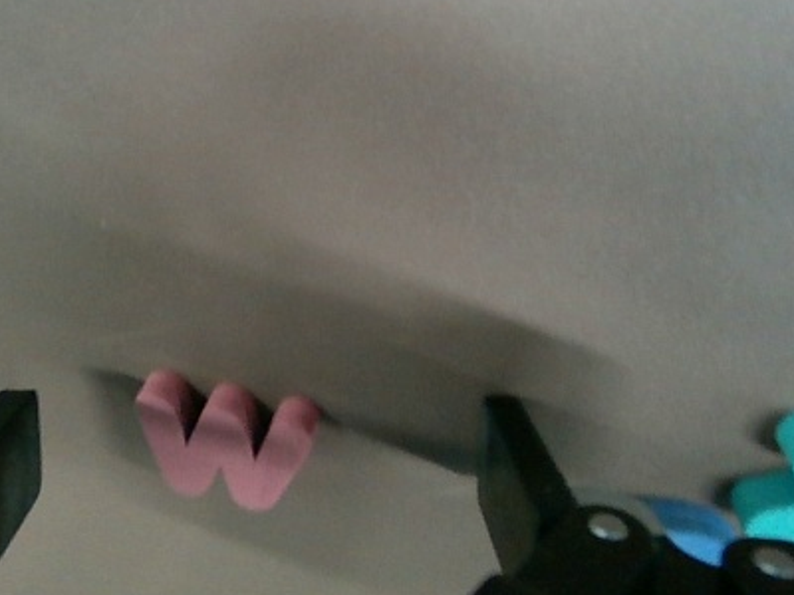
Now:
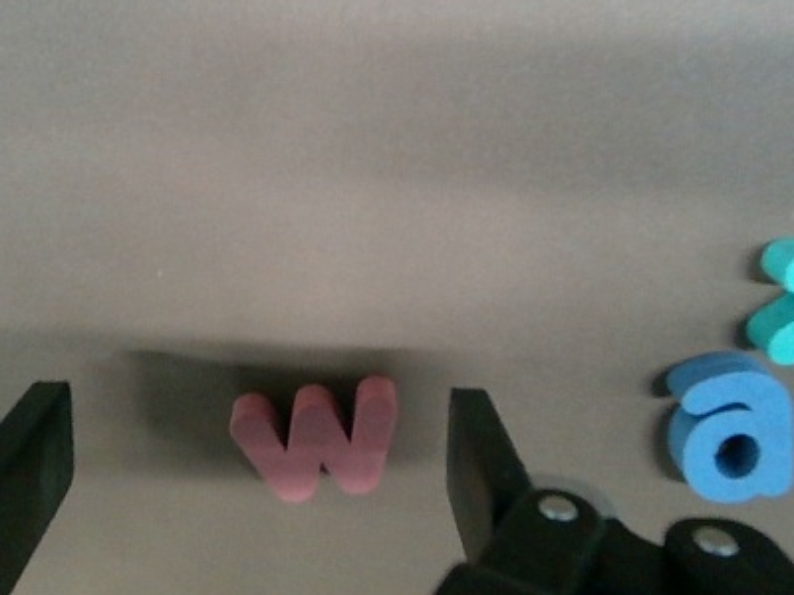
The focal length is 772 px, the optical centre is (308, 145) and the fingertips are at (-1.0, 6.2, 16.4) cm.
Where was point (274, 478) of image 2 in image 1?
[168, 467]
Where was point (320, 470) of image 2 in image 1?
[217, 476]
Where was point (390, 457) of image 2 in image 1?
[296, 481]
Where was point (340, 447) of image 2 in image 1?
[244, 458]
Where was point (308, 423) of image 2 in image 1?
[218, 424]
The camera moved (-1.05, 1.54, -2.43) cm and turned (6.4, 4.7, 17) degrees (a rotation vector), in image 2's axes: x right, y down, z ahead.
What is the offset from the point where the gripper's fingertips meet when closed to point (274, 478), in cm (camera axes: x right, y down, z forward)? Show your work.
Match in image 1: (168, 467)
Lens distortion: small
With the camera's turn undone = (168, 467) rotated by (-6.4, -4.7, -17) degrees = (214, 617)
Parallax in y = 617 - 478 = 139 px
Pixels from centre = 617 - 145 = 472 px
Depth = (focal length · move down - pixels from centre · move ahead) / parallax = (772 · 1.54 - 472 · (-2.43)) / 139 = (1188.88 - (-1146.96)) / 139 = 2335.84 / 139 = 16.8 cm
Right of the camera = (x - centre x) · depth / focal length = (274 - 308) · 16.8 / 772 = -0.7 cm
Down from the camera = (y - centre y) · depth / focal length = (478 - 145) · 16.8 / 772 = 7.2 cm
Offset = (right, down, depth) - fingertips = (-0.7, 7.2, 16.8) - (-1.0, 6.2, 16.4) = (0.3, 1.0, 0.4) cm
Between the fingers? maybe
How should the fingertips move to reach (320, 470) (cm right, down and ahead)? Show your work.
Match in image 1: (217, 476)
Lens distortion: small
With the camera's turn undone = (217, 476) rotated by (-6.4, -4.7, -17) degrees = (267, 609)
Parallax in y = 609 - 470 = 139 px
Pixels from centre = 609 - 145 = 464 px
Depth = (focal length · move down - pixels from centre · move ahead) / parallax = (772 · 1.54 - 464 · (-2.43)) / 139 = (1188.88 - (-1127.52)) / 139 = 2316.4 / 139 = 16.7 cm
Right of the camera = (x - centre x) · depth / focal length = (320 - 308) · 16.7 / 772 = 0.3 cm
Down from the camera = (y - centre y) · depth / focal length = (470 - 145) · 16.7 / 772 = 7.0 cm
Offset = (right, down, depth) - fingertips = (0.3, 7.0, 16.7) - (-1.0, 6.2, 16.4) = (1.3, 0.8, 0.3) cm
Between the fingers? yes
